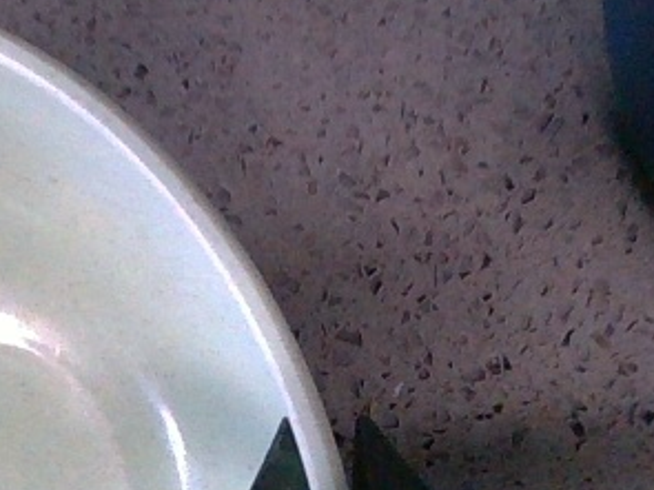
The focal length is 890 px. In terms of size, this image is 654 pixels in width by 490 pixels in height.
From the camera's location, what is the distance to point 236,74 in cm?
16.3

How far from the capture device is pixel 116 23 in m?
0.167

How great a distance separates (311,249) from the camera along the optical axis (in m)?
0.155

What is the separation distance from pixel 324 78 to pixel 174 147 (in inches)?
1.19

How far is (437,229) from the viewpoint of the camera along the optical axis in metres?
0.155

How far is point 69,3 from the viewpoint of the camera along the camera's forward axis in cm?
16.9

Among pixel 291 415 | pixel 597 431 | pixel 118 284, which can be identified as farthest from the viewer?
pixel 597 431

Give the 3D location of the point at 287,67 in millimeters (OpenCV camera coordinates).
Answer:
(-8, -33, 163)

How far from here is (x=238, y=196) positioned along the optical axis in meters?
0.158

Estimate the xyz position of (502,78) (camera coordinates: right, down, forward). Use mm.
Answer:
(30, -29, 160)

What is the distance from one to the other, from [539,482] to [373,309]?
1.50 inches

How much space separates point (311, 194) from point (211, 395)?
0.155 ft

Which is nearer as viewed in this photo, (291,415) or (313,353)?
(291,415)

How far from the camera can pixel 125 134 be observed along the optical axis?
0.084 m

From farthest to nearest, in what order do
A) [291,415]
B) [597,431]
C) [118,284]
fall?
[597,431] → [118,284] → [291,415]

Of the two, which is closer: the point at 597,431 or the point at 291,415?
the point at 291,415

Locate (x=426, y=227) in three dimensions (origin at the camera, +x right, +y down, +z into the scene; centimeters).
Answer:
(1.7, -0.3, 15.5)

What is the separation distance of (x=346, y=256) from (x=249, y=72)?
3.9 centimetres

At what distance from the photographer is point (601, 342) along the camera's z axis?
149 millimetres

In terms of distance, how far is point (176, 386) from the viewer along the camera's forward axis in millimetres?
129

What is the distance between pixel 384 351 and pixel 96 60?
3.03 inches

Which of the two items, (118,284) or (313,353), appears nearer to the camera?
(118,284)
